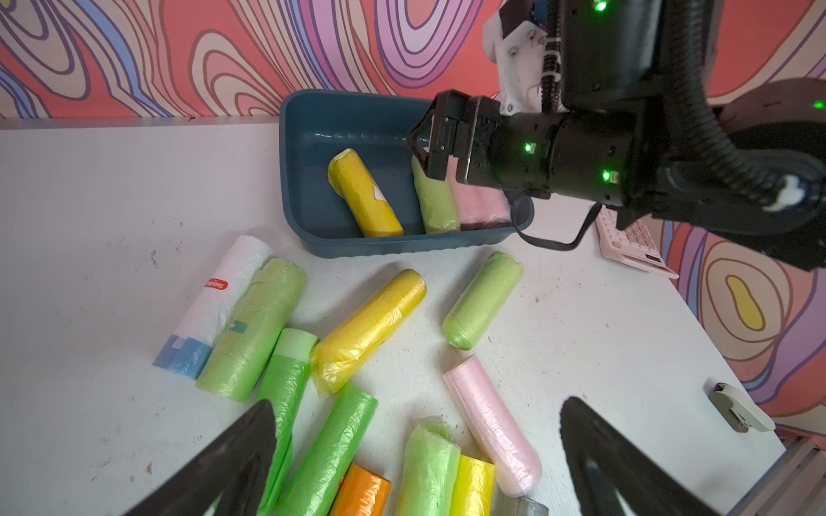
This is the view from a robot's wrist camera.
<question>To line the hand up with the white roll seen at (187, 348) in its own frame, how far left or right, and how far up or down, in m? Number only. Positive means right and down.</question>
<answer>(-0.212, 0.108)</answer>
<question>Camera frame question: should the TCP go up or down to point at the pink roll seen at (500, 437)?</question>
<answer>down</answer>
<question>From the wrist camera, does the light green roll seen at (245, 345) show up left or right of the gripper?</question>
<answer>left</answer>
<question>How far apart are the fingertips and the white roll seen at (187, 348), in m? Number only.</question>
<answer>0.277</answer>
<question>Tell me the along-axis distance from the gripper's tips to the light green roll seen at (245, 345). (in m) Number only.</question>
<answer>0.150</answer>
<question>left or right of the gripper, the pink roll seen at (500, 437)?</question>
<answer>right</answer>
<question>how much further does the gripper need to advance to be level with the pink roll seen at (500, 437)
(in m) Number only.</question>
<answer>0.129</answer>
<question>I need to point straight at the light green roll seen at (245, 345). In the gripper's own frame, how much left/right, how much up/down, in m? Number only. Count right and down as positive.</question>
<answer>(-0.163, 0.112)</answer>
